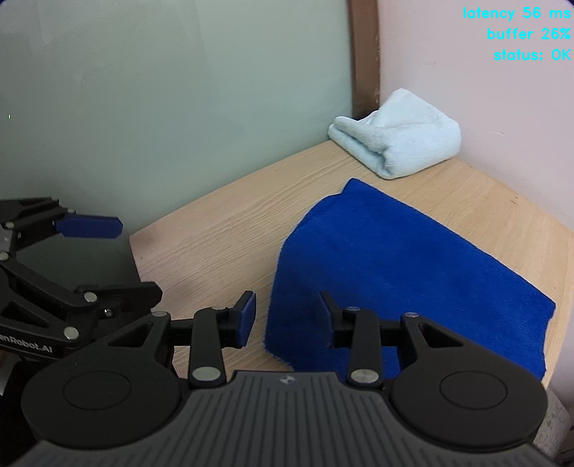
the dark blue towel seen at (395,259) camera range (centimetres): 21
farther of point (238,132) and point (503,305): point (238,132)
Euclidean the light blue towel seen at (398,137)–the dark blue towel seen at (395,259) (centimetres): 16
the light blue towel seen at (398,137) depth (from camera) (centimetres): 28
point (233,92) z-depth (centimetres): 28
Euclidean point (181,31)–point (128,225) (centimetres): 23
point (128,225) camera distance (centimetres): 29
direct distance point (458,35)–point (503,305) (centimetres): 35
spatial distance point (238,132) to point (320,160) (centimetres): 12
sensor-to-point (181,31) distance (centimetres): 20
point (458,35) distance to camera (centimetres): 23
